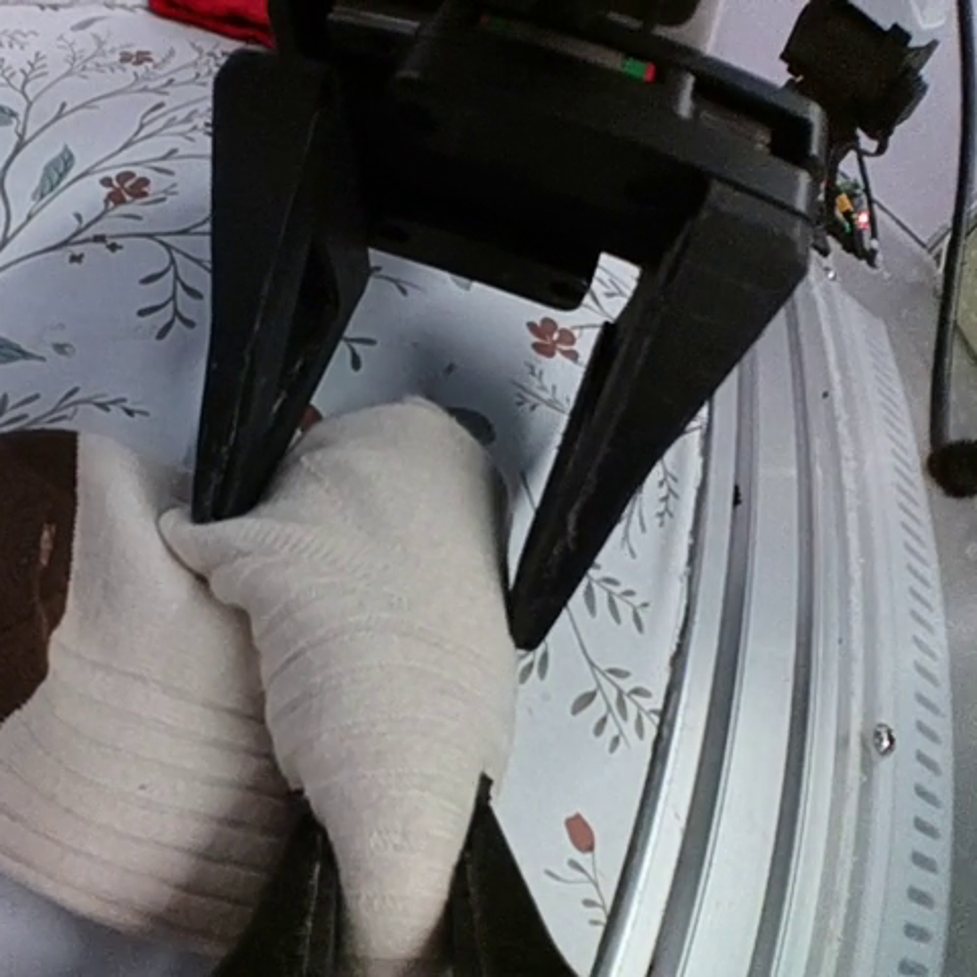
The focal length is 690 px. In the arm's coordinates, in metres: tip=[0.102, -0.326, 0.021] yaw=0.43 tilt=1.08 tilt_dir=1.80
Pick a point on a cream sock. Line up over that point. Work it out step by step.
Cream sock: pixel (365, 570)
Going straight down, the gripper lands at: (394, 830)
Gap right in the picture ≈ -0.011 m
Gap up in the picture ≈ 0.034 m
Picture right, in the arm's axes = (cos(yaw), sin(yaw)) = (cos(0.43), sin(0.43)) = (0.909, 0.417)
Picture up, in the arm's axes = (-sin(yaw), cos(yaw)) = (-0.417, 0.909)
Move = gap right * picture right + gap up * picture up = -0.011 * (0.909, 0.417) + 0.034 * (-0.417, 0.909) = (-0.024, 0.026) m
Goal = tip + move = (0.102, -0.326) + (-0.024, 0.026) = (0.078, -0.300) m
Length of the move = sqrt((-0.024)^2 + 0.026^2) = 0.035 m
Already lined up (within 0.02 m)? 0.035 >= 0.02, so no
